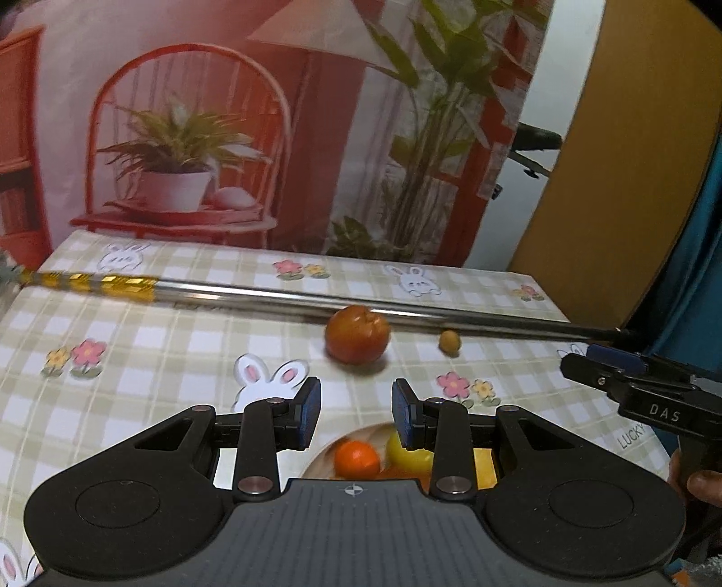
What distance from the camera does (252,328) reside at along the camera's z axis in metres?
0.367

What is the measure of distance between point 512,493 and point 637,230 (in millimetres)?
710

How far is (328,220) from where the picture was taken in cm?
70.4

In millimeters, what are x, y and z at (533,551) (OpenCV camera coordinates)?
(28, 38, 37)

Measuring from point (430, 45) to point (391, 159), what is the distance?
0.260 m

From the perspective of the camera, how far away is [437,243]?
795 mm

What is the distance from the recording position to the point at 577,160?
0.521m

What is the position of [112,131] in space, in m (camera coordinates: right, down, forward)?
(-0.443, -0.318, 0.437)

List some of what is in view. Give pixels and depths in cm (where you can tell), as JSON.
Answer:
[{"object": "yellow fruit", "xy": [408, 456]}, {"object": "metal rod", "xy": [316, 300], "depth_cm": 39.3}, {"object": "red apple", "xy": [358, 334], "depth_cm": 33.4}, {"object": "small tan fruit", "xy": [449, 341], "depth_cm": 40.1}, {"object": "wooden bowl", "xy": [320, 461], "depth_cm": 23.9}]

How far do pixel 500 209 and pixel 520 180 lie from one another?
4.98 inches

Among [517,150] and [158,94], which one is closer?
[158,94]

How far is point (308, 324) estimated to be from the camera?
0.394 meters

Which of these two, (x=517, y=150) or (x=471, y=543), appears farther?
(x=517, y=150)

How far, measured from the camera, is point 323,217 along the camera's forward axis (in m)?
0.697

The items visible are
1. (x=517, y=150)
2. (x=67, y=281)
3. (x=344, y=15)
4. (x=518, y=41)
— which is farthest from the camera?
(x=517, y=150)

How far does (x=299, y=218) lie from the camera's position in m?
0.685

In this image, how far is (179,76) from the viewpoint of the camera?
423mm

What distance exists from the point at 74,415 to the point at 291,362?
0.233m
